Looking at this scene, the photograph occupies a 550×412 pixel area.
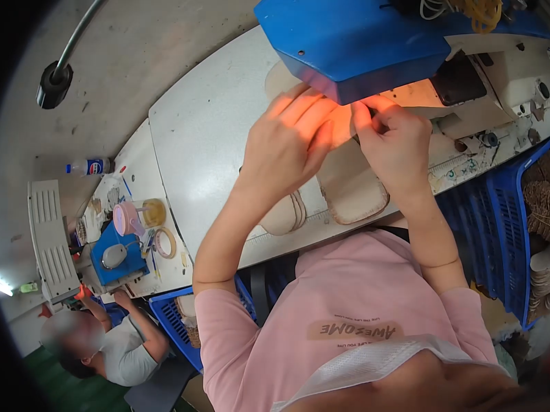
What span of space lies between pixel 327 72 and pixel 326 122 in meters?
0.10

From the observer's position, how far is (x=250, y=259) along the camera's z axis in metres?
0.47

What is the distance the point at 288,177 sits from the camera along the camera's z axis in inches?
7.88

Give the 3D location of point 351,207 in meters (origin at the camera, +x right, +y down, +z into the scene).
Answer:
(0.109, 0.003, 0.289)

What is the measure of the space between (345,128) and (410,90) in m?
0.09

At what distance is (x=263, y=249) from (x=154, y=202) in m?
0.36

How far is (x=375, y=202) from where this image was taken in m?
0.28

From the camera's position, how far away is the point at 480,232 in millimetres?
478

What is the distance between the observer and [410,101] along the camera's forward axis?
0.17 m

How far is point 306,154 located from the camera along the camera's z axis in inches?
7.68

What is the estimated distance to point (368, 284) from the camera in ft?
0.90

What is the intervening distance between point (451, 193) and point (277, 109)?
83.9 centimetres

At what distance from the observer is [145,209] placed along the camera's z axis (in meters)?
0.54

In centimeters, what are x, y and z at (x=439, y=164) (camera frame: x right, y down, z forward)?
(31.2, -8.2, 31.0)

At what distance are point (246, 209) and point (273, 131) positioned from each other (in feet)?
0.28

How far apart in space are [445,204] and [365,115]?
0.91m

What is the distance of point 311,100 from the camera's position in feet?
0.58

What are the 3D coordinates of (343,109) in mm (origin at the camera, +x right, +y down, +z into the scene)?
(68, -101, 195)
